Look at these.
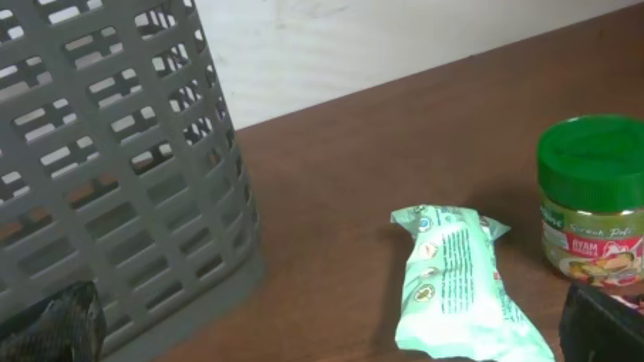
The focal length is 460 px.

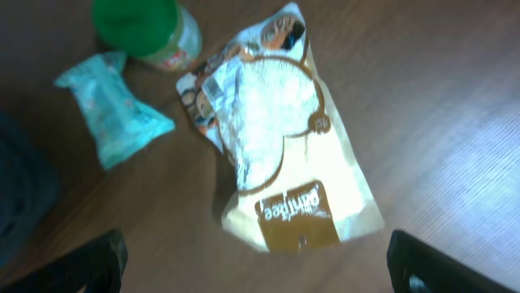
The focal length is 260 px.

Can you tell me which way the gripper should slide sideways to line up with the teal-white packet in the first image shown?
Right.

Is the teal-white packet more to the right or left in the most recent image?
Left.

